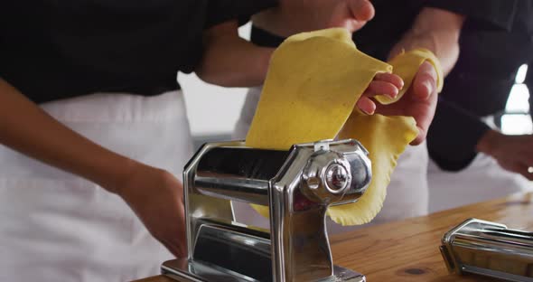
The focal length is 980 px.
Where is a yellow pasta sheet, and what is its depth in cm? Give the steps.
Location: (329, 112)
Endpoints: (285, 40), (383, 199)
Size in the image = √((383 − 285)² + (199 − 40)²) = 187 px
Actual size ≈ 19.0 cm
Distance from the camera = focal length × actual size ÷ size in the image = 980 × 19.0 ÷ 187 = 99.6 cm
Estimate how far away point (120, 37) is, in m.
1.309
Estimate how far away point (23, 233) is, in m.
1.305
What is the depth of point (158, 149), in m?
1.389
